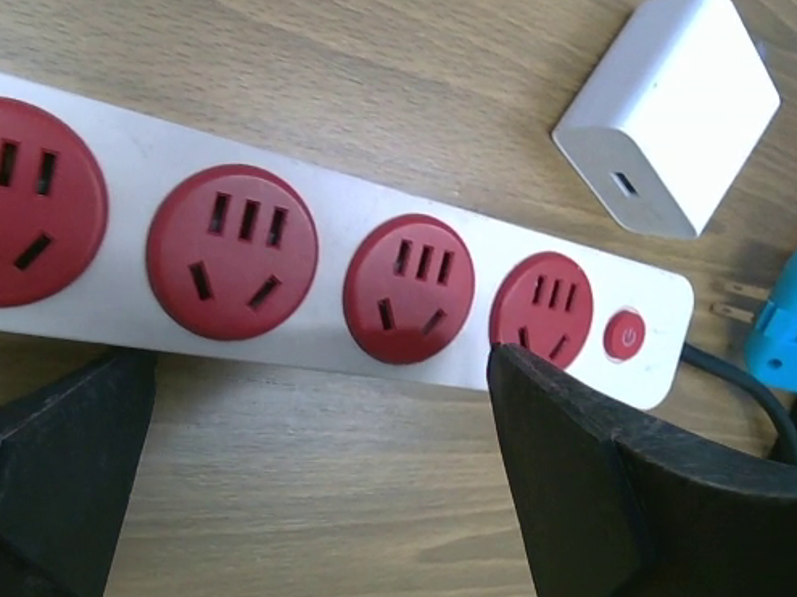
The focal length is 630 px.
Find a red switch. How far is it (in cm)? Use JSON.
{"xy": [625, 330], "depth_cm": 18.9}
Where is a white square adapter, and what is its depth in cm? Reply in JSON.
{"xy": [660, 129], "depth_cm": 18.1}
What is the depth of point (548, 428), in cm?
10.9
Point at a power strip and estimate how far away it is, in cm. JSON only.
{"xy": [596, 311], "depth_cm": 18.4}
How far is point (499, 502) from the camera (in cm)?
22.2
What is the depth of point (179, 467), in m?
0.17
